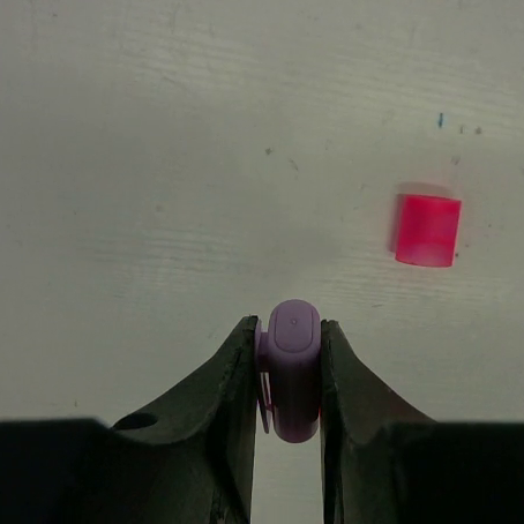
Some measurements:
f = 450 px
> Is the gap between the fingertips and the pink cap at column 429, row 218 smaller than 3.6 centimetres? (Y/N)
N
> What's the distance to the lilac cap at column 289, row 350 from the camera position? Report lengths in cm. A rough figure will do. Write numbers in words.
Eleven centimetres
